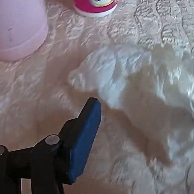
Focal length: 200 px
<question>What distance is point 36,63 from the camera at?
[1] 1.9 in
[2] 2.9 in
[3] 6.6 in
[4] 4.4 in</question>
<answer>[3] 6.6 in</answer>
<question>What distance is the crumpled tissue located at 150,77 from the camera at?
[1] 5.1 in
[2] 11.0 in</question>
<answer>[1] 5.1 in</answer>
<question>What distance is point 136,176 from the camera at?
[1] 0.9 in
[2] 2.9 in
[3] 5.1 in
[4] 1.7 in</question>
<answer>[3] 5.1 in</answer>
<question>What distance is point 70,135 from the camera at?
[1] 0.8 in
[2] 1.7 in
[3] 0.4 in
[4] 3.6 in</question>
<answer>[4] 3.6 in</answer>
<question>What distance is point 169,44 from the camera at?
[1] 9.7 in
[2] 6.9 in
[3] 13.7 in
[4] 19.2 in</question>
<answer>[2] 6.9 in</answer>
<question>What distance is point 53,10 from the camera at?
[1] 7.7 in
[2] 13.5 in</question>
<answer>[1] 7.7 in</answer>
